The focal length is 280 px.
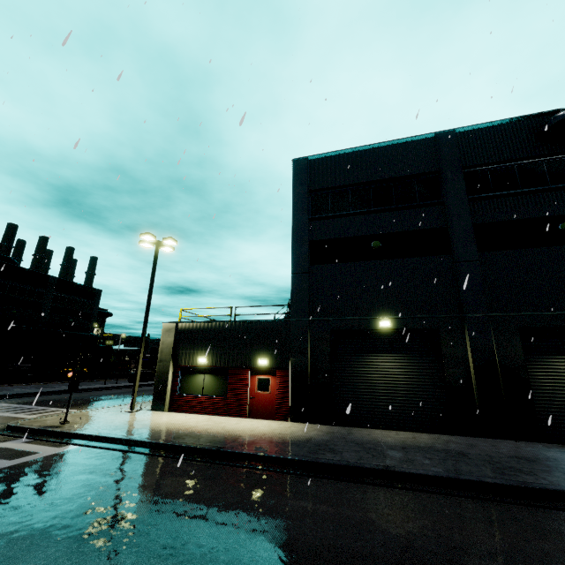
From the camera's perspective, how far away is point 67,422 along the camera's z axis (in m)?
11.8

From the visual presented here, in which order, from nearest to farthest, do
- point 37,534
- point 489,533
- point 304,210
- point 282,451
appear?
point 37,534 → point 489,533 → point 282,451 → point 304,210

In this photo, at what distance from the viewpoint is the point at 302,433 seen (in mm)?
11359

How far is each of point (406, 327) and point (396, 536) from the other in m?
9.44

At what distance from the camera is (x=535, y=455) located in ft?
29.8

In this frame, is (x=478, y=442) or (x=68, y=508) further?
(x=478, y=442)

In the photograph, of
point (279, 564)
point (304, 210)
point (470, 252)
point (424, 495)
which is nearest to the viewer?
point (279, 564)

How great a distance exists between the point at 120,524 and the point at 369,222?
1482 cm

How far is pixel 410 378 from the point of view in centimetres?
1301

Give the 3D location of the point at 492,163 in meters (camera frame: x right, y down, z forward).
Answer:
(10.59, -6.00, 14.27)

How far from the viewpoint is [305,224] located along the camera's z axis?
1611 centimetres

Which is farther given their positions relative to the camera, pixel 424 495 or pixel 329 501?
pixel 424 495

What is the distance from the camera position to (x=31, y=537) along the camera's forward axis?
4754 mm

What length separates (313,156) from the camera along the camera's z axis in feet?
56.7

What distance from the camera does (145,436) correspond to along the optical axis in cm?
1028

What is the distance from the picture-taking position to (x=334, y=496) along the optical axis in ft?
21.3

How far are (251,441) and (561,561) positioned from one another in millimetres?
7825

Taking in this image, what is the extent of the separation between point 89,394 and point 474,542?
29.4m

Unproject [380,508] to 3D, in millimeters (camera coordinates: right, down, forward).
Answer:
(2078, 4781, 5965)

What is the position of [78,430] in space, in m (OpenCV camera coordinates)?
(-7.86, 5.68, 10.86)

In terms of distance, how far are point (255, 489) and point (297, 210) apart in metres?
13.5

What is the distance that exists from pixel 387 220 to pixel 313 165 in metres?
5.77

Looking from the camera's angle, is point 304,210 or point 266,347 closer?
point 266,347
